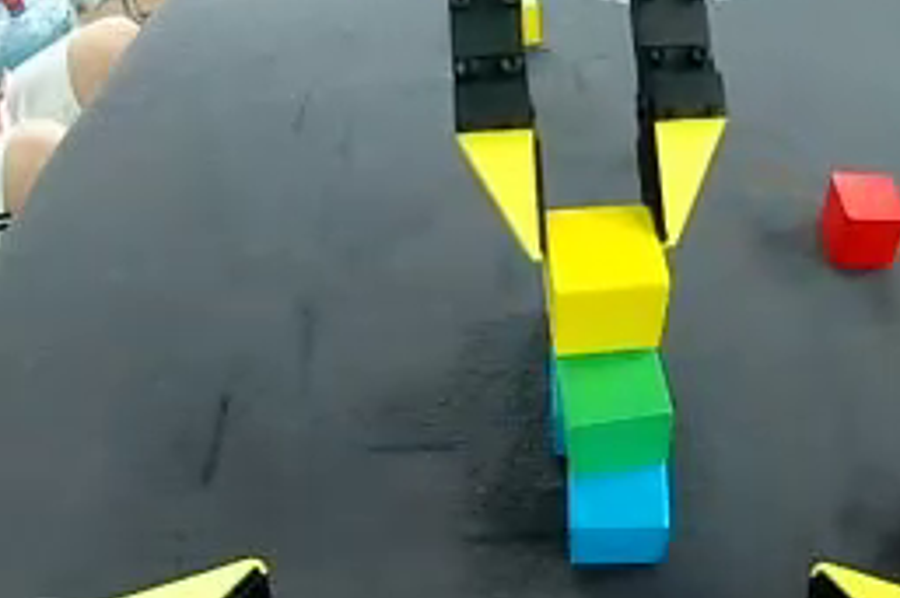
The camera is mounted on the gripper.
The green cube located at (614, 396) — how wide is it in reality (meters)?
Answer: 0.031m
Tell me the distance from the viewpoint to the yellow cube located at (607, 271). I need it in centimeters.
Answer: 19.5cm
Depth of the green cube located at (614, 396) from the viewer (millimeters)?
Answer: 203mm
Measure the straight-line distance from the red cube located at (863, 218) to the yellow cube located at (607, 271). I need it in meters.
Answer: 0.154m
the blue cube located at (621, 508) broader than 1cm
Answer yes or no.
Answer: yes
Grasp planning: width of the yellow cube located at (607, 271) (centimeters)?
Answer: 3.2cm
